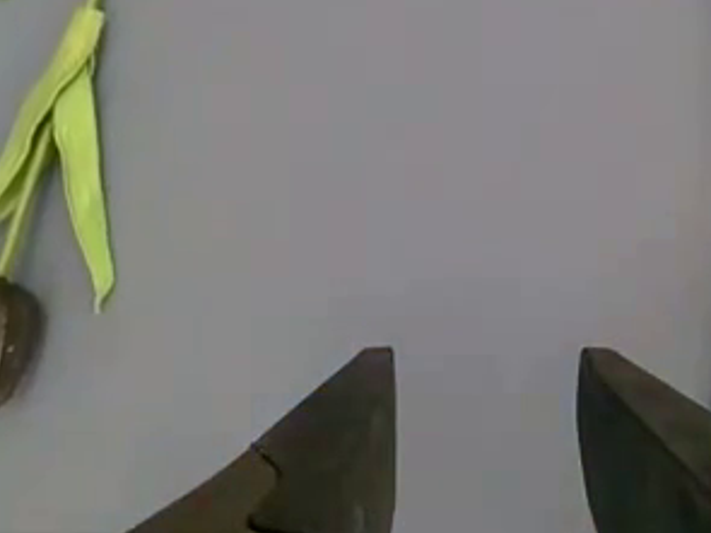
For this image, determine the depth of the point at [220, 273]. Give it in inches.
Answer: 10.6 in.
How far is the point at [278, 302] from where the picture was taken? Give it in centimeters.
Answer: The camera is 26.1 cm from the point at [278, 302].
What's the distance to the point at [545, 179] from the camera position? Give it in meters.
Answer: Looks like 0.237 m.
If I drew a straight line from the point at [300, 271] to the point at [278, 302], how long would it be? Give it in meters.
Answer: ~0.013 m
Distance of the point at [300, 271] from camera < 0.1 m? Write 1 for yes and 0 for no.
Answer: 0
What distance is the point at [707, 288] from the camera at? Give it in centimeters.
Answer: That's 21.5 cm.
